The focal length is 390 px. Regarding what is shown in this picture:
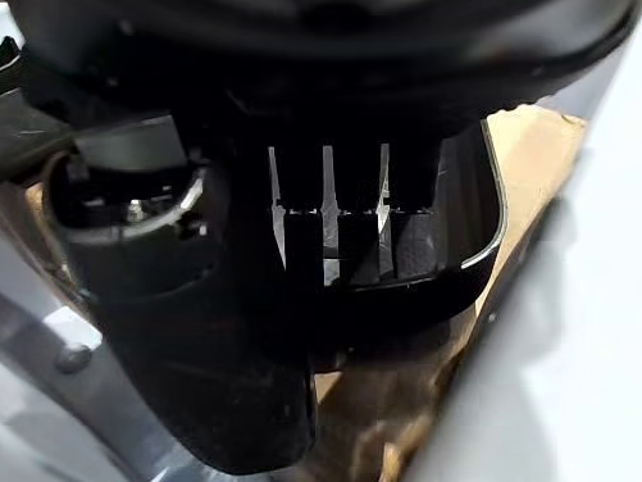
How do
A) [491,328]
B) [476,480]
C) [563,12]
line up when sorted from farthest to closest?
[491,328]
[476,480]
[563,12]

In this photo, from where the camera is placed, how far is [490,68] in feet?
0.17

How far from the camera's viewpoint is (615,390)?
77 mm

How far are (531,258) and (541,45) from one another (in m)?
0.07

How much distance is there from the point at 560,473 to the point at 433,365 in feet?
0.17

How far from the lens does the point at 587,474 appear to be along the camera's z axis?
67 mm

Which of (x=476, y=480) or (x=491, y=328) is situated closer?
(x=476, y=480)

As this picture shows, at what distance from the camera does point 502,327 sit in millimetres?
88

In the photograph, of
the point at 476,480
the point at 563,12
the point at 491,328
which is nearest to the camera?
the point at 563,12

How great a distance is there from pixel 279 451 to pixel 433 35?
3.16 inches

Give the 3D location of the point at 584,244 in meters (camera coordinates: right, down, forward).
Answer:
(0.066, 0.001, 0.099)

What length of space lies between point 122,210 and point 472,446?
2.88 inches

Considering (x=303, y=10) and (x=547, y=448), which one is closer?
(x=303, y=10)

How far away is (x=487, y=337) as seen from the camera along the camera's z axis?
0.09m

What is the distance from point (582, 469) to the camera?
2.67 inches

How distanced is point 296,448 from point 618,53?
0.20m

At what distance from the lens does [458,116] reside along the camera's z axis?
0.213 ft

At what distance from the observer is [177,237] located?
0.06 m

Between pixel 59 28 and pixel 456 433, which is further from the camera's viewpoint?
pixel 456 433

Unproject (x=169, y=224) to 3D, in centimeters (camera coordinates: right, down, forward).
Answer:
(-2.2, -0.2, 5.5)

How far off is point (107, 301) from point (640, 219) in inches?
5.03

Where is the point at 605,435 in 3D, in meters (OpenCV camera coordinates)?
(0.052, 0.036, 0.071)

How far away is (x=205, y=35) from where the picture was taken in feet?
0.16
